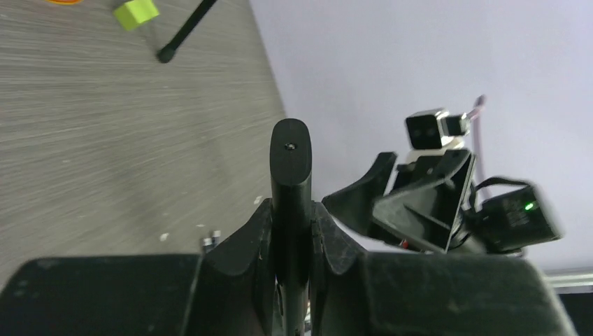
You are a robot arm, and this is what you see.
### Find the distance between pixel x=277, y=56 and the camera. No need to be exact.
Approximately 79 centimeters.

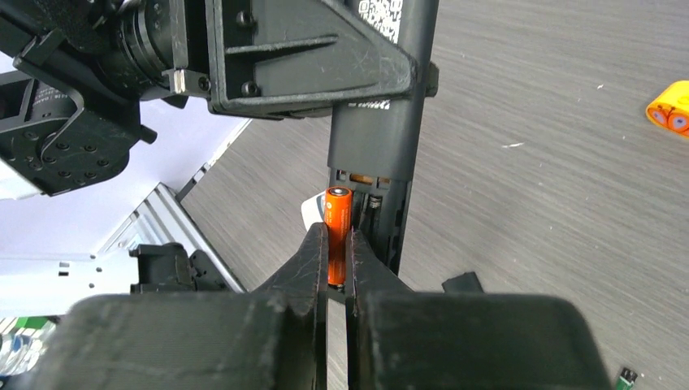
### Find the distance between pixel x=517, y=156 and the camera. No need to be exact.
Approximately 43 centimeters.

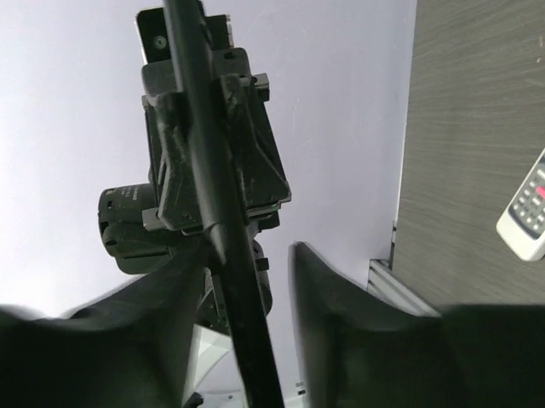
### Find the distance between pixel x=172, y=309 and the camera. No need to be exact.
Approximately 8 centimeters.

